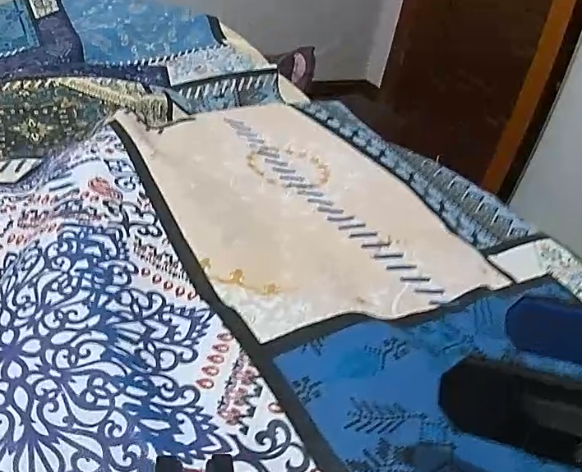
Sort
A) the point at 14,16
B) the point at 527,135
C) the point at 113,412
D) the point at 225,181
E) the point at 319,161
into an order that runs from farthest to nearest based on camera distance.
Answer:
1. the point at 527,135
2. the point at 14,16
3. the point at 319,161
4. the point at 225,181
5. the point at 113,412

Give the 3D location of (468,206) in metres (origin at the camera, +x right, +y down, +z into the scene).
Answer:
(0.122, -0.024, 0.334)

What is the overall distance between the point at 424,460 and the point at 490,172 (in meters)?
1.25

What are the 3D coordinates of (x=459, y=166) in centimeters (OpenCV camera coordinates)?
(65.8, -29.2, 190.0)

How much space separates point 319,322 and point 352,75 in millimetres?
2217

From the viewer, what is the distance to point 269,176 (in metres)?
0.31

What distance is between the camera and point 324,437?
0.470ft

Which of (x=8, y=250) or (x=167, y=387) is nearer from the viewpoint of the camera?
(x=167, y=387)

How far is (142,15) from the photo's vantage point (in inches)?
26.08

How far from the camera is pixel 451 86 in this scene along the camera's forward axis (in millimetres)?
1879

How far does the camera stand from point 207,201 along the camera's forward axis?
0.818 ft

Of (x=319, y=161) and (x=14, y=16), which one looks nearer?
(x=319, y=161)

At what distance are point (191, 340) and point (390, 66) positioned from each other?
87.36 inches

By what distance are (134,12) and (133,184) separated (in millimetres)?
543

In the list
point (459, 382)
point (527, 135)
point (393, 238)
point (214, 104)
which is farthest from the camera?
point (527, 135)

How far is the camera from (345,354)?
0.17 meters

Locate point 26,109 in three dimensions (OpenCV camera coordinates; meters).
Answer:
(-0.220, -0.120, 0.389)

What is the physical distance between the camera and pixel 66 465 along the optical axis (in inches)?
4.65

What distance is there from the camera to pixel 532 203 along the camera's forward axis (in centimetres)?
119.8

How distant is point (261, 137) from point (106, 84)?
0.20m

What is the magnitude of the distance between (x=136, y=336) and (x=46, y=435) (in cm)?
4.6

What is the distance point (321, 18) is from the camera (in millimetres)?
1917

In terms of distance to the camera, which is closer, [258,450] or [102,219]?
[258,450]
